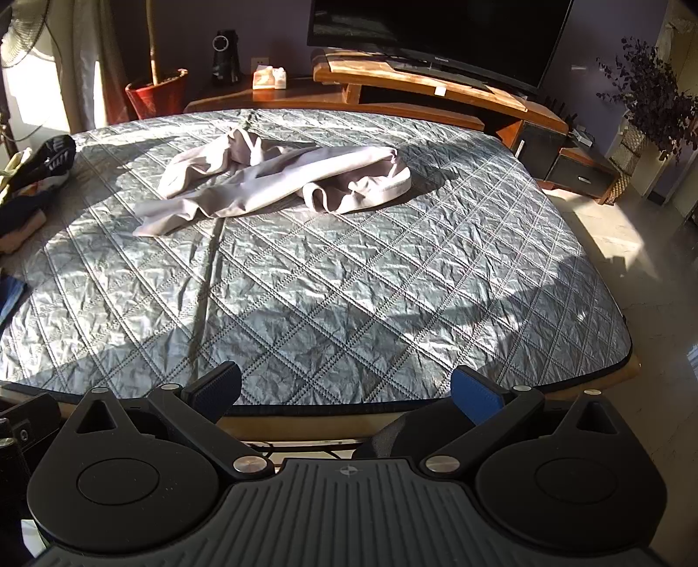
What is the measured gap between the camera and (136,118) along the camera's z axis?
39.93 inches

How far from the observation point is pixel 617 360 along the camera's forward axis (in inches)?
13.83

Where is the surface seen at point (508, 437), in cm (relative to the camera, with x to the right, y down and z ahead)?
(3.8, 3.4, 6.6)

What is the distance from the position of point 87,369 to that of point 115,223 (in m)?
0.229

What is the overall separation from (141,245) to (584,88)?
7.269 feet

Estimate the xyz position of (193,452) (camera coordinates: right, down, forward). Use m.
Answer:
(-0.032, 0.033, 0.056)

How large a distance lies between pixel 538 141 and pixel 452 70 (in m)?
0.508

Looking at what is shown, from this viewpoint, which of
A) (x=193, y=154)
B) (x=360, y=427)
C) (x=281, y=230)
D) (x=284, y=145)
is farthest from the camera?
(x=284, y=145)

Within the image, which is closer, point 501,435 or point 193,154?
point 501,435

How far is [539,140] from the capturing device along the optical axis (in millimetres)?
1186

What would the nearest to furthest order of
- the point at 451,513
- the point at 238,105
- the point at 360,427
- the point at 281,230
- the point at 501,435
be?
the point at 451,513 < the point at 501,435 < the point at 360,427 < the point at 281,230 < the point at 238,105

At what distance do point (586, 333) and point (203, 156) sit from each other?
0.646m

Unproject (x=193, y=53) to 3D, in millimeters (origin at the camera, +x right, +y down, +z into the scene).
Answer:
(-637, -981, 950)

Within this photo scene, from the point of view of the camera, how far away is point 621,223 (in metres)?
1.476

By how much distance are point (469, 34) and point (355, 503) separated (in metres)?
1.464

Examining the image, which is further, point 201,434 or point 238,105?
point 238,105

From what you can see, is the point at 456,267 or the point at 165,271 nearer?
the point at 165,271

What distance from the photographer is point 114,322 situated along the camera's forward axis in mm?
293

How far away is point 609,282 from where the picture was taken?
1109mm

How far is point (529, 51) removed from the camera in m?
0.959

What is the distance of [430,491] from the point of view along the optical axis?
4.9cm

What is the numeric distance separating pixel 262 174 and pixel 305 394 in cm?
32.1

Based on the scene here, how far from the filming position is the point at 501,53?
98.9cm
